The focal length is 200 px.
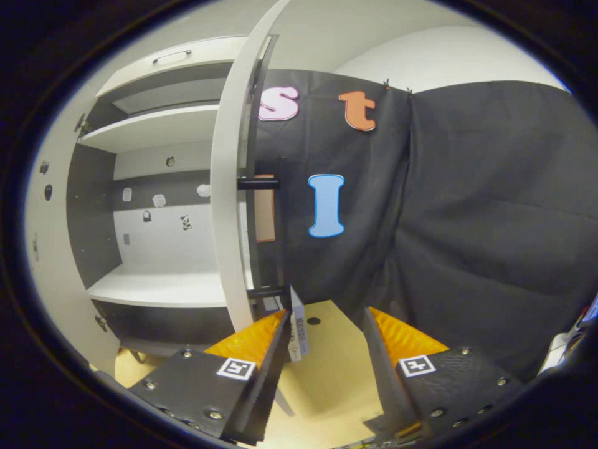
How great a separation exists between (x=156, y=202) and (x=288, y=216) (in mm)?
564

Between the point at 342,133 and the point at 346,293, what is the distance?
0.996m

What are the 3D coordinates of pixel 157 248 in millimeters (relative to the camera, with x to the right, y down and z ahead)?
(-468, 83, 529)

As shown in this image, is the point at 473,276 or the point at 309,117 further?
the point at 309,117

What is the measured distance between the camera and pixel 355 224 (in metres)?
0.975

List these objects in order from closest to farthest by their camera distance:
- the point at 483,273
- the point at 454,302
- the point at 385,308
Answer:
the point at 483,273 → the point at 454,302 → the point at 385,308

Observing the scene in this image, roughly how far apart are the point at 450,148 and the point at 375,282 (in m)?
0.980

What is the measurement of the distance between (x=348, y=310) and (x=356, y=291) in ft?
0.520

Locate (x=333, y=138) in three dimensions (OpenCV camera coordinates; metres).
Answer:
(0.155, -0.471, 0.874)

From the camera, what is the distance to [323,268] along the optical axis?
987 millimetres

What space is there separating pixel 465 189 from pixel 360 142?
575 millimetres

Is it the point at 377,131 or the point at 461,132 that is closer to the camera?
the point at 461,132

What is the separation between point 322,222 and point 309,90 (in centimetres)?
78.3

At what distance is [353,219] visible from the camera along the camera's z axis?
3.194 feet

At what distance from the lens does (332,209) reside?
3.104ft

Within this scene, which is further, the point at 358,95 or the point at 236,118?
the point at 358,95

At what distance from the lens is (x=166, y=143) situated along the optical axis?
454 millimetres

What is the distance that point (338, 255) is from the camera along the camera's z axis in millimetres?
989

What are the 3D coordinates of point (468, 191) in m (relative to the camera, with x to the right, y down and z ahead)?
(0.688, -0.166, 0.595)

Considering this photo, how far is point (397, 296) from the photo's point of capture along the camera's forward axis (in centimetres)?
109.3

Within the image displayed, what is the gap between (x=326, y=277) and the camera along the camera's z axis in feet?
3.260

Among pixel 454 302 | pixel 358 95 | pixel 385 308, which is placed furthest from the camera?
pixel 385 308

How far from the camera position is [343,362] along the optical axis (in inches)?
21.00
